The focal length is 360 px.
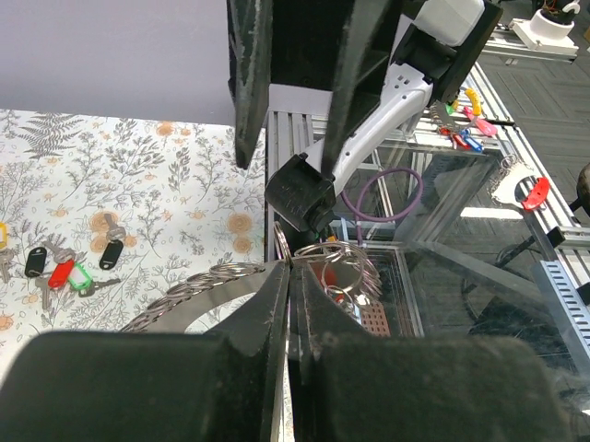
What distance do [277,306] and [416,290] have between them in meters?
0.491

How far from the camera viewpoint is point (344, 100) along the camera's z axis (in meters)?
0.131

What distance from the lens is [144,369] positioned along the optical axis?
0.104 feet

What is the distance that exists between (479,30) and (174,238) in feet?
1.573

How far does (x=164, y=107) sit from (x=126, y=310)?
0.436 m

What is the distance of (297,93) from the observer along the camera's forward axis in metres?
0.723

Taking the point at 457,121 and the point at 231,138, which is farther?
the point at 457,121

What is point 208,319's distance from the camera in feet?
1.544

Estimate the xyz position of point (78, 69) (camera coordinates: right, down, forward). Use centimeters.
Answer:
(-39.9, -28.6, 64.7)

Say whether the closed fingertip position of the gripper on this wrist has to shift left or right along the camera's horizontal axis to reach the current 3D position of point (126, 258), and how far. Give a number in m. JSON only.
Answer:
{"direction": "left", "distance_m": 0.238}

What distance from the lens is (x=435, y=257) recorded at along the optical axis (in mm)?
587

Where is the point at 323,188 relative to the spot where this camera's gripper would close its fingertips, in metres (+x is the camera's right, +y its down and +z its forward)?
(0.035, -0.064, 0.287)

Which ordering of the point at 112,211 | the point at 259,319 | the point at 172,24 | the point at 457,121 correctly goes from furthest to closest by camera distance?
the point at 457,121 → the point at 172,24 → the point at 112,211 → the point at 259,319

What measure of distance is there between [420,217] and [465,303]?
0.166 meters

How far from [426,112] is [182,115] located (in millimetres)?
543

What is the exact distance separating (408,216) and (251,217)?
0.276 metres

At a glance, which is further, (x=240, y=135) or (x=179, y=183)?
(x=179, y=183)

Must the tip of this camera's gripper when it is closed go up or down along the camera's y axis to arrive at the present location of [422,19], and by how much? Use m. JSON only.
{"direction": "up", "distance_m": 0.231}

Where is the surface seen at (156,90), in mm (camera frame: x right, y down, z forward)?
(-273, -262, 689)

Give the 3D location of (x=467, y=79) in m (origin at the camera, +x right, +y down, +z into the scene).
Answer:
(0.457, -0.392, 0.952)

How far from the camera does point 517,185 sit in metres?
0.718

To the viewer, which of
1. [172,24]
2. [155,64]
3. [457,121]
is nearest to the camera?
[172,24]

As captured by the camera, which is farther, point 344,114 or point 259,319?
point 344,114

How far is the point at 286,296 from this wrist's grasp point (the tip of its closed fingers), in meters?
0.042

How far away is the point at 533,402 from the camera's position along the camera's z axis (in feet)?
0.099

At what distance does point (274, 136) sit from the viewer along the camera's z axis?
701 millimetres

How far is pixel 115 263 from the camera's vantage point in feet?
1.628
